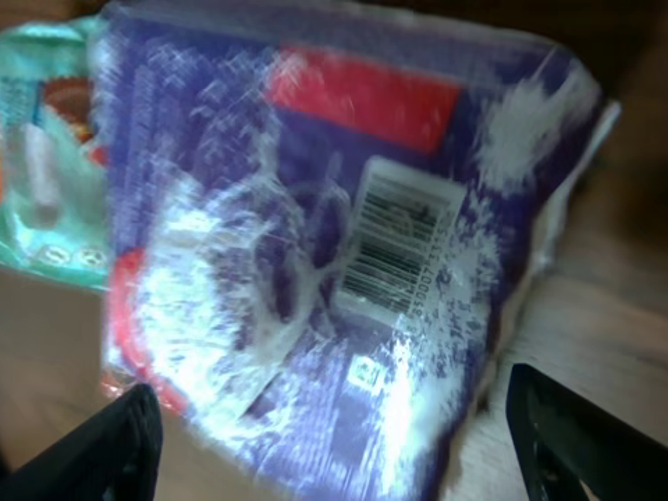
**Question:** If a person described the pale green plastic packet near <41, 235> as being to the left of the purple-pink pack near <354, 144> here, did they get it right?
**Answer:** Yes.

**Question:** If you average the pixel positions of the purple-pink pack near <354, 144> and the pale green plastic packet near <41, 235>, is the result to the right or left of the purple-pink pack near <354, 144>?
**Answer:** Left.

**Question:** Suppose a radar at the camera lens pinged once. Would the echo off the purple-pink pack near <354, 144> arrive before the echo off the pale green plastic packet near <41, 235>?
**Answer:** Yes.

